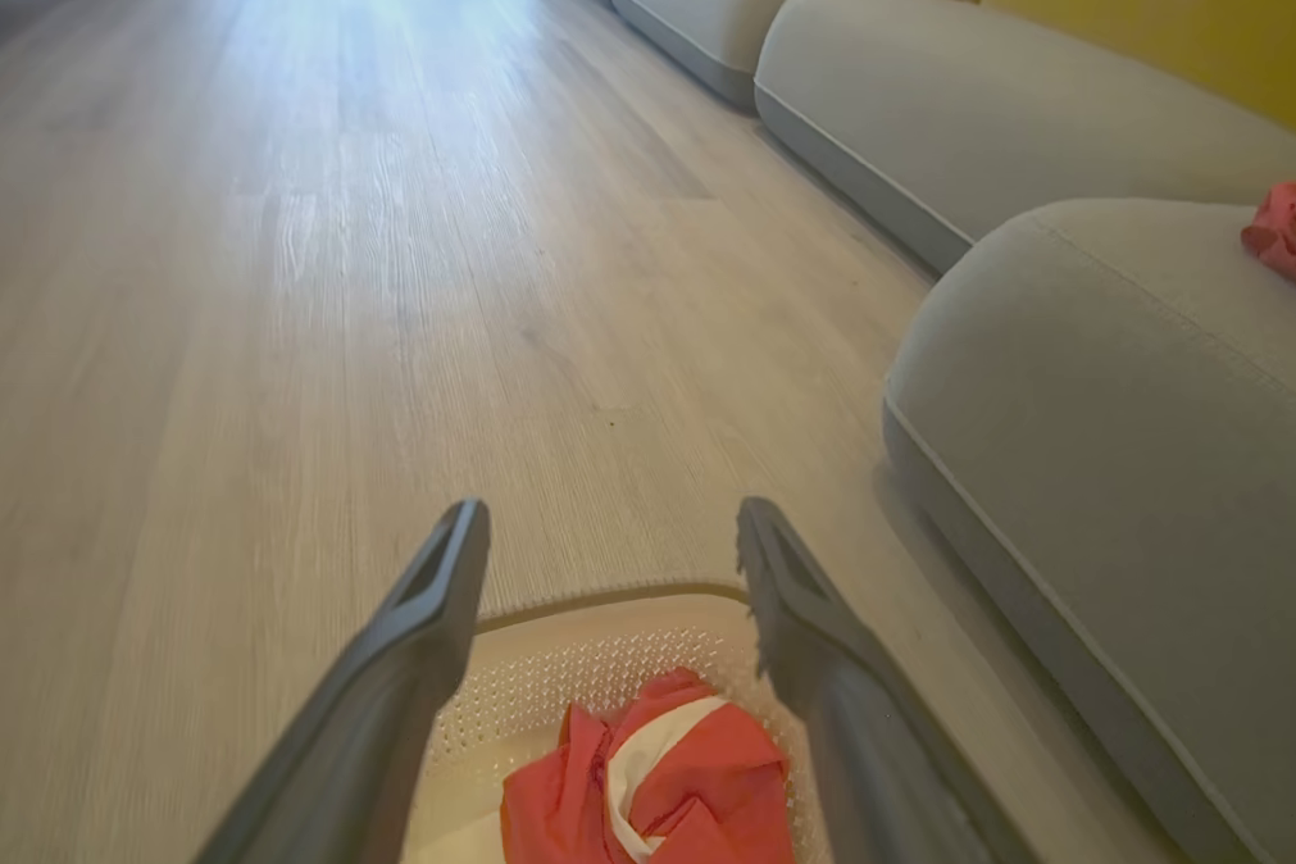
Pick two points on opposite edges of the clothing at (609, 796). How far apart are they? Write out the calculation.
Actual size ≈ 18.4 cm
Endpoints: (504, 796), (785, 796)
Size in pixels = 785 - 504 = 281 px
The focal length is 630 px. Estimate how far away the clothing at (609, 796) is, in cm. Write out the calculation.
Depth = focal length * actual size / size in pixels = 630 * 18.4 / 281 = 41.3 cm
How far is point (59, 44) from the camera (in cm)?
150.8
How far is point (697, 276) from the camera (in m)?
1.074
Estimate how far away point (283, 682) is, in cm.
50.6
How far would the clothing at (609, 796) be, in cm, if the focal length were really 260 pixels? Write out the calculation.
Depth = focal length * actual size / size in pixels = 260 * 18.4 / 281 = 17.0 cm
